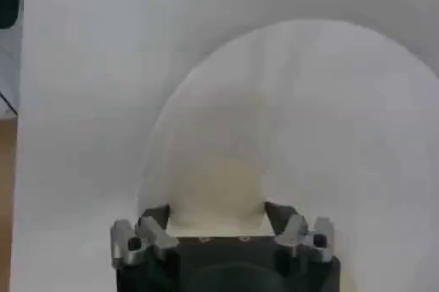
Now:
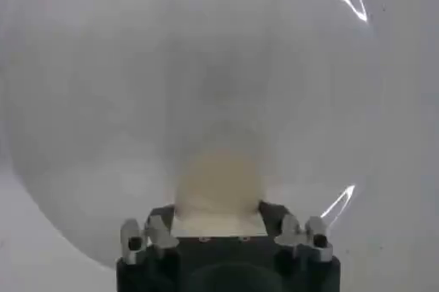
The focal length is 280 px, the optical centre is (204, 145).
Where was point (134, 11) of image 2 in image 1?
[253, 125]
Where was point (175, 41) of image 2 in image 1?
[285, 153]
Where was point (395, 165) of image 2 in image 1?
out of view
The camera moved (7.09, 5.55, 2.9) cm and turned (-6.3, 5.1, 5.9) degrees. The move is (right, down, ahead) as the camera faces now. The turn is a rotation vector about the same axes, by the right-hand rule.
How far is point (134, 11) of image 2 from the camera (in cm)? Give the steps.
Match in image 1: (253, 125)
Lens distortion: small
With the camera's turn undone = (253, 125) rotated by (6.3, -5.1, -5.9) degrees = (224, 90)
Shift in x = 224 - 134 = 90 px
Pixels from centre = 224 - 204 = 20 px
Depth = (focal length × move right - pixels from centre × move ahead) / shift = (280 × 7.09 - 20 × 2.9) / 90 = (1985.2 - 58) / 90 = 1927.2 / 90 = 21.4 cm
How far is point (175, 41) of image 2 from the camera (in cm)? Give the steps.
Match in image 1: (285, 153)
Lens distortion: small
With the camera's turn undone = (285, 153) rotated by (6.3, -5.1, -5.9) degrees = (258, 115)
Shift in x = 258 - 175 = 83 px
Pixels from centre = 258 - 204 = 54 px
Depth = (focal length × move right - pixels from centre × move ahead) / shift = (280 × 7.09 - 54 × 2.9) / 83 = (1985.2 - 156.6) / 83 = 1828.6 / 83 = 22.0 cm
